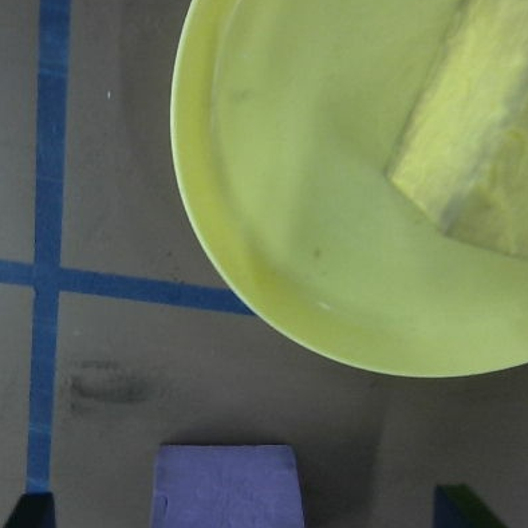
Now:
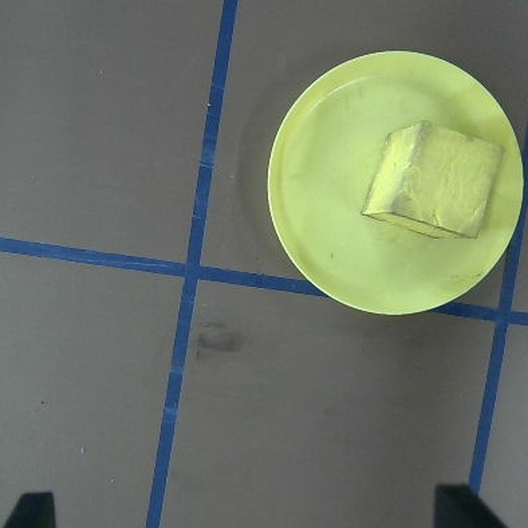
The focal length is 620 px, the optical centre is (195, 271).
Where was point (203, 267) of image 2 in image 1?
[66, 270]
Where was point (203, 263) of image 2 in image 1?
[65, 263]
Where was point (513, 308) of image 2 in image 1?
out of view
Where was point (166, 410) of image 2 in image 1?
[32, 482]
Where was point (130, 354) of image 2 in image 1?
out of view
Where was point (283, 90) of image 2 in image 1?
out of view
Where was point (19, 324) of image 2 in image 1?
out of view
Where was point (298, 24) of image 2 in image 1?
out of view
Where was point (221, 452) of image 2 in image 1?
out of view
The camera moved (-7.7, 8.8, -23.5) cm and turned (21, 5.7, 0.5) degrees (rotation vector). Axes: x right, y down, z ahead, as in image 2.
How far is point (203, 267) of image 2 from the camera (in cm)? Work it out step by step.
Match in image 1: (66, 270)
Lens distortion: small
Corrected for the turn = (66, 270) rotated by (-21, -5.7, -0.5) degrees = (-11, 513)
Parallax in y = 513 - 267 = 246 px
Pixels from centre = 513 - 271 = 242 px
Depth = (focal length * move down - pixels from centre * move ahead) / parallax = (620 * 8.8 - 242 * (-23.5)) / 246 = (5456 - (-5687)) / 246 = 11143 / 246 = 45.3 cm
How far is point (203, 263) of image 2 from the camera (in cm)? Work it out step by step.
Match in image 1: (65, 263)
Lens distortion: small
Corrected for the turn = (65, 263) rotated by (-21, -5.7, -0.5) degrees = (-12, 505)
Parallax in y = 505 - 263 = 242 px
Pixels from centre = 505 - 271 = 234 px
Depth = (focal length * move down - pixels from centre * move ahead) / parallax = (620 * 8.8 - 234 * (-23.5)) / 242 = (5456 - (-5499)) / 242 = 10955 / 242 = 45.3 cm
